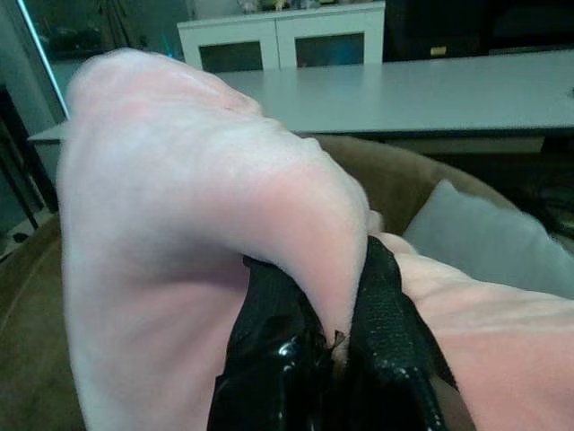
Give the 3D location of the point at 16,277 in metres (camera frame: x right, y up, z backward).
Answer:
(-0.387, -0.092, -0.517)

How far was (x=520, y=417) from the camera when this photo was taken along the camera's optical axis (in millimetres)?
75

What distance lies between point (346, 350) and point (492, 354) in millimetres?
44

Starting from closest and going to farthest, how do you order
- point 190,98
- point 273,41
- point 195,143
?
point 195,143
point 190,98
point 273,41

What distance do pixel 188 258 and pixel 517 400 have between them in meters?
0.080

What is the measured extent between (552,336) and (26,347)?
59.8 centimetres

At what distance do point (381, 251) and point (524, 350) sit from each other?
41 mm

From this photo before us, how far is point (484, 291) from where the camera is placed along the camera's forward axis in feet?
0.363

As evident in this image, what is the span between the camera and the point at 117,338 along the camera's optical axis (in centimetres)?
11.0

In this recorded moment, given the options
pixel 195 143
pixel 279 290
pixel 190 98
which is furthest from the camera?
pixel 190 98

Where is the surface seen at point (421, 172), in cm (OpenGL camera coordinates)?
(20.7, 6.3, -57.4)

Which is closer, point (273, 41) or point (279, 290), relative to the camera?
point (279, 290)

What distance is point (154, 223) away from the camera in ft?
0.297

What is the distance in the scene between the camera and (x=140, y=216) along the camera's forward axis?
9.3 centimetres

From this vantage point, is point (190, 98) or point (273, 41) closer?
point (190, 98)

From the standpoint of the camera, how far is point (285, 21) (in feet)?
3.977

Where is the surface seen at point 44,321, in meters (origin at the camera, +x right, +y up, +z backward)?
(-0.341, -0.150, -0.506)

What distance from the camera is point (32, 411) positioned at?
0.489m

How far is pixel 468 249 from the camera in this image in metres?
0.392

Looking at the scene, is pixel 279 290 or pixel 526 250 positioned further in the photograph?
pixel 526 250

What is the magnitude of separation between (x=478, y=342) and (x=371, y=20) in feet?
4.186

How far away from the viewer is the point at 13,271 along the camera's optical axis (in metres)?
0.524

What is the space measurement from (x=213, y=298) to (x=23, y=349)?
0.533m
